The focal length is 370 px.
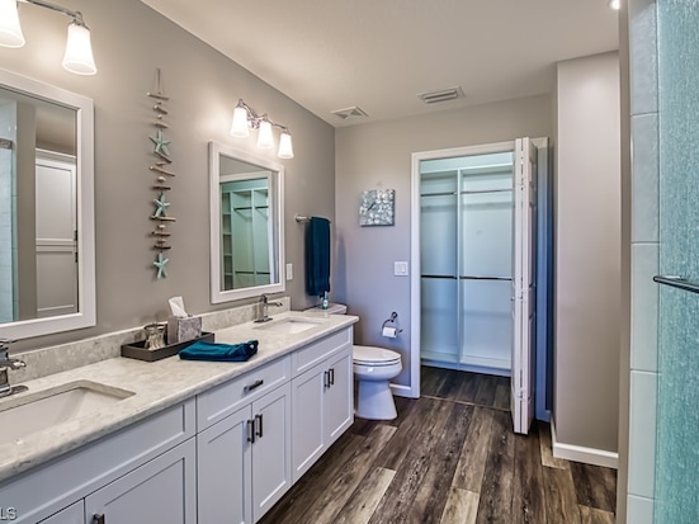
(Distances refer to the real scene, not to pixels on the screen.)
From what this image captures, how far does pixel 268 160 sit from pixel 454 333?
2.78 meters

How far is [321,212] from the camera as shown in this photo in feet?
10.9

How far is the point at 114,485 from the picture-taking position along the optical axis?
102 cm

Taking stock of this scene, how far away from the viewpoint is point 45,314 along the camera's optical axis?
1342mm

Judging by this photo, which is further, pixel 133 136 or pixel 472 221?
pixel 472 221

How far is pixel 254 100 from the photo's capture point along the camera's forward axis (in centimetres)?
246

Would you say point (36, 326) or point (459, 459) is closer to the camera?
point (36, 326)

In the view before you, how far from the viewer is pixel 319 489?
202cm

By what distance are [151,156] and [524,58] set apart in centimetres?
229

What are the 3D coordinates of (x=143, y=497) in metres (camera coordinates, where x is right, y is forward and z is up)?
(-0.63, 1.11, -0.72)

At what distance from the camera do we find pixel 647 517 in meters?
0.92

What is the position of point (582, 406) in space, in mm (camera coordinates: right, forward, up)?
(1464, 2378, -909)

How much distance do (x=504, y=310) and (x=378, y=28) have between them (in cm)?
301

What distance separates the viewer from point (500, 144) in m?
2.93

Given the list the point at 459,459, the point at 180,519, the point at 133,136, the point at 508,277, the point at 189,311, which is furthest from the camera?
the point at 508,277

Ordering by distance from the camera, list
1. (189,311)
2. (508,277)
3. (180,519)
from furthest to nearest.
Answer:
1. (508,277)
2. (189,311)
3. (180,519)

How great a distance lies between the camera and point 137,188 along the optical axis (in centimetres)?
168

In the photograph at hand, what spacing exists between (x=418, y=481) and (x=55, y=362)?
6.25 ft

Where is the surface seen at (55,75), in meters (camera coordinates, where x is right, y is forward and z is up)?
(-1.15, 1.38, 0.73)

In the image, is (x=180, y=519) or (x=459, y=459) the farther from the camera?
(x=459, y=459)

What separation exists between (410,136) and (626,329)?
2.70 m

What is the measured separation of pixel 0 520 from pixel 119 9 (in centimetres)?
190

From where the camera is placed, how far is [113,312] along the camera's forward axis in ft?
5.17
